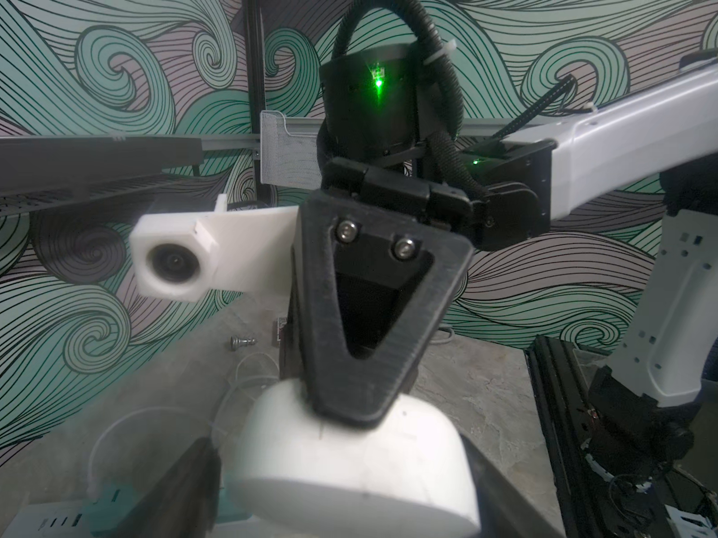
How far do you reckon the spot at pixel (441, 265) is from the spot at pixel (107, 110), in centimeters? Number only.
62
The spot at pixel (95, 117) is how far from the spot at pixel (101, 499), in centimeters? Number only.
51
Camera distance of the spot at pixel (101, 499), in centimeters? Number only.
28
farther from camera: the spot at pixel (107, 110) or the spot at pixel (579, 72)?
spot at pixel (579, 72)
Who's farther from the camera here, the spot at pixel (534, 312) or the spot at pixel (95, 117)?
spot at pixel (534, 312)
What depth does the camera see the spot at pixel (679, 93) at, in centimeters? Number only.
22
